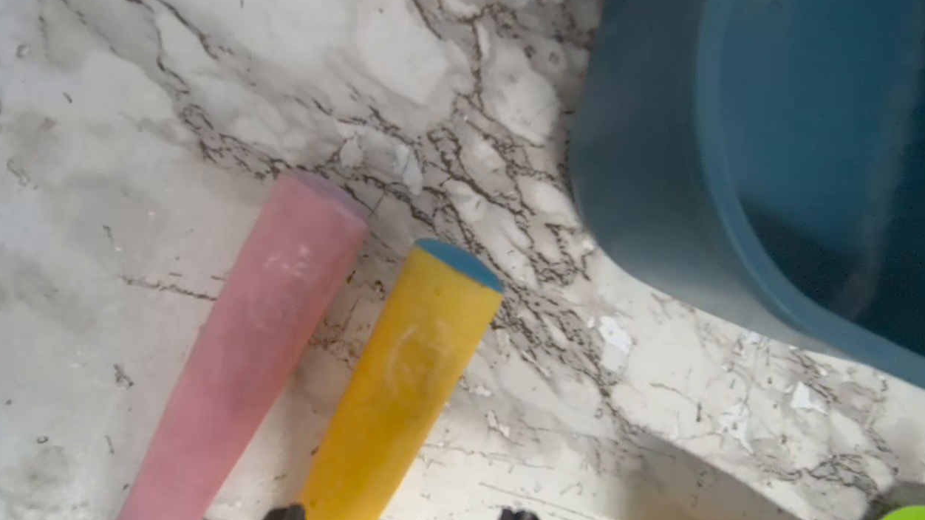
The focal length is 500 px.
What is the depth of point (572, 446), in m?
0.163
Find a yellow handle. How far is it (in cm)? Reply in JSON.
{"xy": [444, 301], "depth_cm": 11.0}
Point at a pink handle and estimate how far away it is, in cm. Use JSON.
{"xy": [256, 344], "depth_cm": 11.2}
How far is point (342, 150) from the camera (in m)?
0.145
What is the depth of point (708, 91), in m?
0.100
